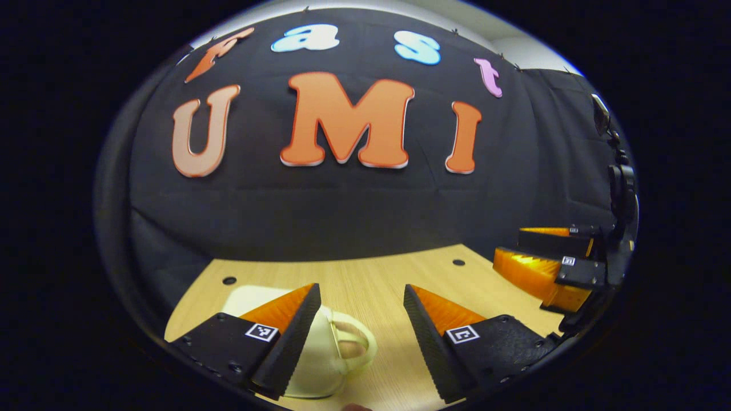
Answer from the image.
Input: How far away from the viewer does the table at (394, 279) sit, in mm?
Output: ~592 millimeters
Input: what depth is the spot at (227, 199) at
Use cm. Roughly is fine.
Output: ~47 centimeters
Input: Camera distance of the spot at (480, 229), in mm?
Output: ~758 millimeters
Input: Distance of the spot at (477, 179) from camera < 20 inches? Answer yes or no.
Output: No
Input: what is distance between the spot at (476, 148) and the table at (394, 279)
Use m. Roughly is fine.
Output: ~0.65 meters
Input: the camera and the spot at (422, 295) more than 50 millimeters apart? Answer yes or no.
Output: Yes
